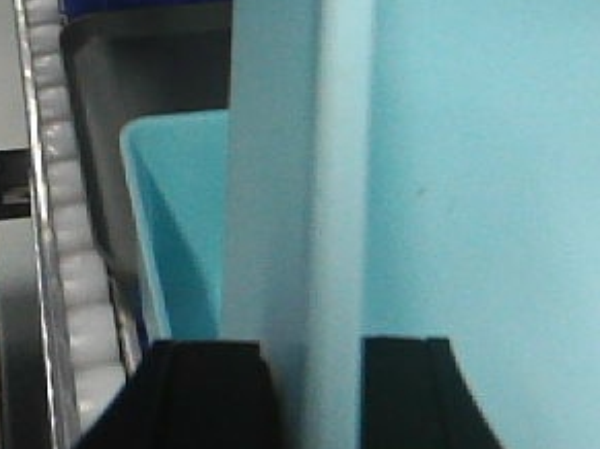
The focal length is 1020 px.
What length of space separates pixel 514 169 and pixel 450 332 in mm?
31

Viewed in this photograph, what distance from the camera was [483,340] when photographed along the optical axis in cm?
17.3

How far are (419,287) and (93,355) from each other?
34.0 centimetres

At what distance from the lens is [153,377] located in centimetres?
10.3

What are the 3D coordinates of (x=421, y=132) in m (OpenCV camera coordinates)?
(0.022, -0.016, 0.182)

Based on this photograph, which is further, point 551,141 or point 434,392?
point 551,141

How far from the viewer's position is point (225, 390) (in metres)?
0.103

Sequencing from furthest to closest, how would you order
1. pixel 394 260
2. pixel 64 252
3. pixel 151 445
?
1. pixel 64 252
2. pixel 394 260
3. pixel 151 445

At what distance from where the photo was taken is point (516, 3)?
18.8 cm

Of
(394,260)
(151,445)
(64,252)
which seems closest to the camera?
(151,445)

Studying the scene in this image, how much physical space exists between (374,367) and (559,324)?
85 millimetres

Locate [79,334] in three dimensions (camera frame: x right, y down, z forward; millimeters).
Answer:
(-106, 52, 496)

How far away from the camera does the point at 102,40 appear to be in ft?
2.194

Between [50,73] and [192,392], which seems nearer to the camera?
[192,392]

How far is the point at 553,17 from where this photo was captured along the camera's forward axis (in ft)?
0.616

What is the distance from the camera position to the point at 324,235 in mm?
99

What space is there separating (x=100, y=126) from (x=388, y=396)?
1.785ft

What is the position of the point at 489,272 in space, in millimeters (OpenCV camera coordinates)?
(32, 8, 176)

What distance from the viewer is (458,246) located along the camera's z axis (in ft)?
0.579

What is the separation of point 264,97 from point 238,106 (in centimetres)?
5.0

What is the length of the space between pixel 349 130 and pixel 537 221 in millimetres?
86

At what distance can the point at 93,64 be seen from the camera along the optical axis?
0.659m

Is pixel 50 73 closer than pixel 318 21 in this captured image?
No
